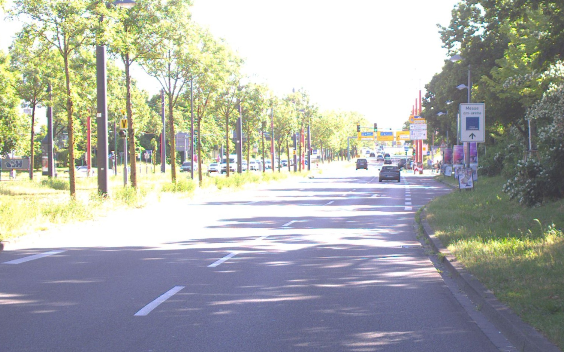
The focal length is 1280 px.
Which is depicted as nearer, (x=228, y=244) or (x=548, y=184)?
(x=228, y=244)

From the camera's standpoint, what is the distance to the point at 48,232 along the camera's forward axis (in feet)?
82.7

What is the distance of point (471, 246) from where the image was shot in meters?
20.1

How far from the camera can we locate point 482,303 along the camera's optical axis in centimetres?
1411

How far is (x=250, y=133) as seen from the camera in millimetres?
77611

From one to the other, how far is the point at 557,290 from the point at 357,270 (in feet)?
16.9

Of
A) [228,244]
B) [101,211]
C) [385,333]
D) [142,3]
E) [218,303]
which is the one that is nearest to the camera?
[385,333]

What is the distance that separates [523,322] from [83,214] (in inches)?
743

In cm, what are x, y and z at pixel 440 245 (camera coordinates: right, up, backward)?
(288, -126, -2330)

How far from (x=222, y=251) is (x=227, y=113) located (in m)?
51.9

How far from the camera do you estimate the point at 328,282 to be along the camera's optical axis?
16.5m

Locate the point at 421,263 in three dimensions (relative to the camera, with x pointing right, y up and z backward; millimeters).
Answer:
(2127, -1331, -19628)

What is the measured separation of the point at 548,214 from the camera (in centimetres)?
2844

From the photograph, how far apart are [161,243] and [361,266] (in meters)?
6.15

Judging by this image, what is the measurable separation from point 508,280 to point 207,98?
48.2m

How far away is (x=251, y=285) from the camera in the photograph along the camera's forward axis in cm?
1617

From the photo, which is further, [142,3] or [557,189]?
[142,3]

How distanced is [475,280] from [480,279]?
77 millimetres

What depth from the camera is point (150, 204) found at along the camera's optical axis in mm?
38850

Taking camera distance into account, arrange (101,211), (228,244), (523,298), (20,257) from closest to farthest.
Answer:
(523,298) → (20,257) → (228,244) → (101,211)

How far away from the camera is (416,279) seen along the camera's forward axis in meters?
16.8

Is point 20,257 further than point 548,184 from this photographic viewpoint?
No

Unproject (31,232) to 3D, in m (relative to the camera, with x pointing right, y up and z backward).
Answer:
(-4.69, -1.04, -24.05)
